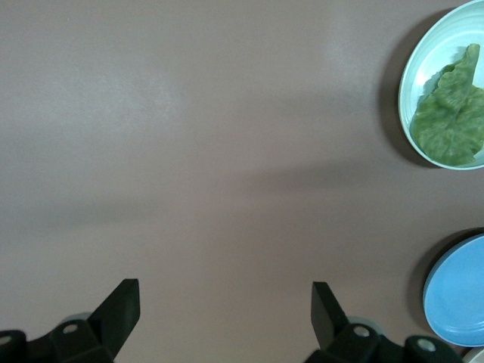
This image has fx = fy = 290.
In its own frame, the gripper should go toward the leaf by twenty-seven centimetres right and twelve centimetres up.
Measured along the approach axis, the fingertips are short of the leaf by twenty-two centimetres.
